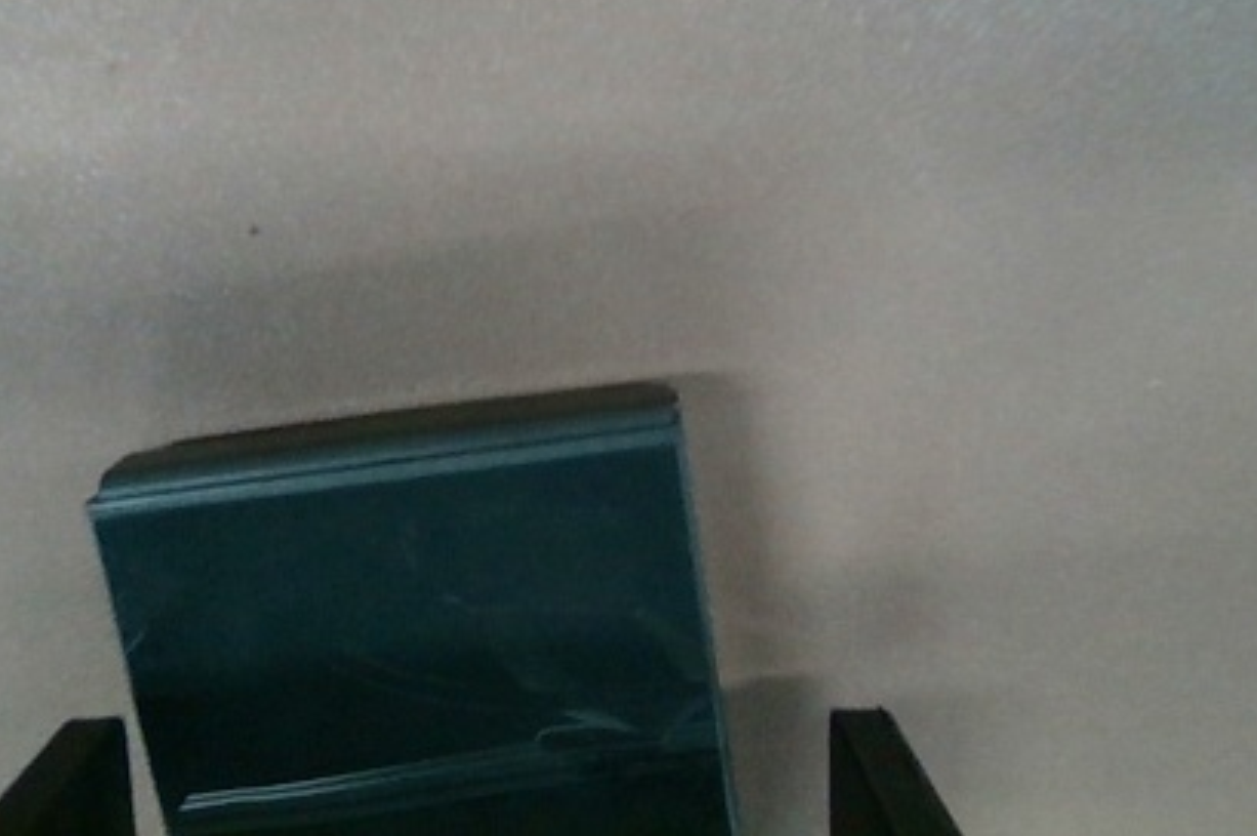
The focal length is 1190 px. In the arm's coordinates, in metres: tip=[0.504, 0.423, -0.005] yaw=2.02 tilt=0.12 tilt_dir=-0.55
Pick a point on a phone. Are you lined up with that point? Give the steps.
Phone: at (425, 714)
Where the gripper would land: (481, 736)
Gap right in the image ≈ -0.003 m
Gap up in the image ≈ 0.015 m
Image right, in the arm's axes = (cos(yaw), sin(yaw)) = (cos(2.02), sin(2.02)) = (-0.434, 0.901)
Image up, in the arm's axes = (-sin(yaw), cos(yaw)) = (-0.901, -0.434)
Move = gap right · image right + gap up · image up = -0.003 · (-0.434, 0.901) + 0.015 · (-0.901, -0.434) = (-0.012, -0.009) m
Goal = tip + move = (0.504, 0.423) + (-0.012, -0.009) = (0.492, 0.414) m
Length of the move = √((-0.012)² + (-0.009)²) = 0.015 m
Lined up (within 0.02 m)? 0.015 < 0.02, so yes
